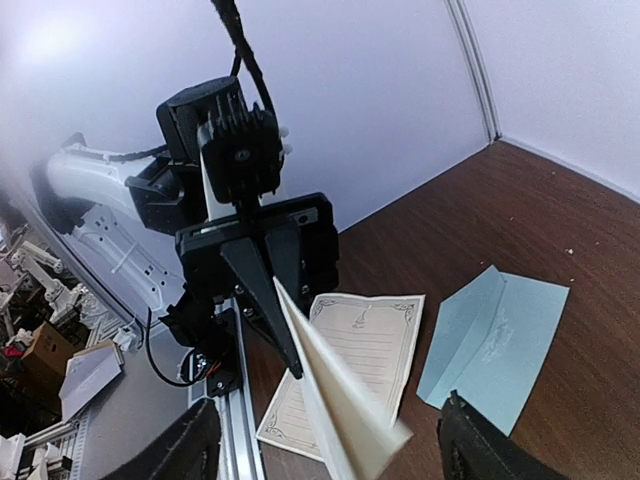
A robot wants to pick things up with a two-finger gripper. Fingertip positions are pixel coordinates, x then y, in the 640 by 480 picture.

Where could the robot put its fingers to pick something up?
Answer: [[437, 311], [471, 325]]

